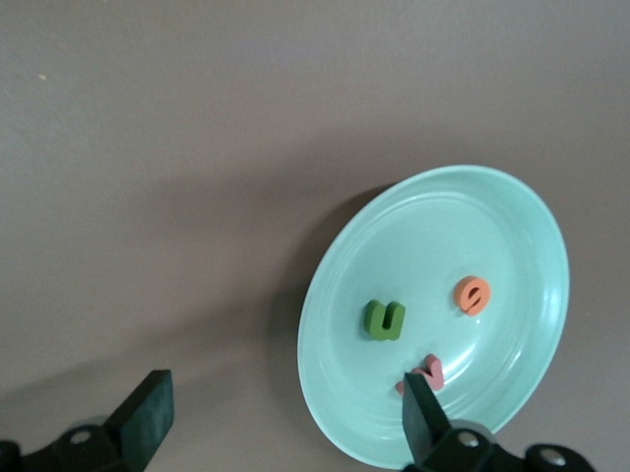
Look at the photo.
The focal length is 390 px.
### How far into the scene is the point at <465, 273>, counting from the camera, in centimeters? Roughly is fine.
approx. 27 cm

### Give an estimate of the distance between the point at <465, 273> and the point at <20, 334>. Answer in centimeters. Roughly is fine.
approx. 26 cm

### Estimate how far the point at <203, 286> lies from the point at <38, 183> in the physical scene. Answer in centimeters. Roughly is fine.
approx. 9 cm

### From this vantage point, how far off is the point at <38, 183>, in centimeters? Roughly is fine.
approx. 18 cm

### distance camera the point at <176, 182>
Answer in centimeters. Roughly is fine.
approx. 20 cm

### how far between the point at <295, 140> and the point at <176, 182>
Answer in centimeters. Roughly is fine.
approx. 7 cm

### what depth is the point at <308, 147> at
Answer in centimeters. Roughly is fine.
approx. 22 cm

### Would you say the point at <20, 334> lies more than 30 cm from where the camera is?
no

